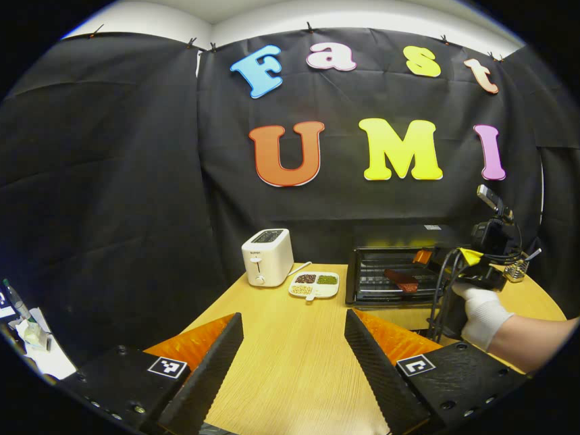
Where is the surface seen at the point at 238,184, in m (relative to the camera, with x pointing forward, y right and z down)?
(0.888, -0.218, -0.159)

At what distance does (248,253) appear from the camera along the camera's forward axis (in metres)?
0.640

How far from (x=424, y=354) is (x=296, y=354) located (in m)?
0.395

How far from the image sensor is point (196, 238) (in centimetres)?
84.8

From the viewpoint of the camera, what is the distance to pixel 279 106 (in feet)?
2.726

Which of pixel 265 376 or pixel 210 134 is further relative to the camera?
pixel 210 134

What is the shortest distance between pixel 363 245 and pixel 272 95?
0.818 metres

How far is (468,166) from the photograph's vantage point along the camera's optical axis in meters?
0.662

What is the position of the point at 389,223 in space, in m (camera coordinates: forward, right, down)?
(0.786, 0.394, 0.026)

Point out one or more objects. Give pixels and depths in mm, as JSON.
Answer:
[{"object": "food", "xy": [400, 279], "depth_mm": 513}, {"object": "white toaster", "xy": [268, 256], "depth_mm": 630}, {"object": "round wooden table", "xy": [283, 381], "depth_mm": 286}, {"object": "oven", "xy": [393, 237], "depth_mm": 519}]

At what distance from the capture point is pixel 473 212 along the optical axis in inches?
26.74

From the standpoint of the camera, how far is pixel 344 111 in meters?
0.788

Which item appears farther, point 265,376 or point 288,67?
point 288,67

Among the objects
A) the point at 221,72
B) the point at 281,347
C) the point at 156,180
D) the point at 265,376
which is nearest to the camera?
the point at 265,376

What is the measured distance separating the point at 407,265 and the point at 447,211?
363 millimetres

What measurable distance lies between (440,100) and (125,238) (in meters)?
1.429

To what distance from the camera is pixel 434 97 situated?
661mm

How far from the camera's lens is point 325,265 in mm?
803
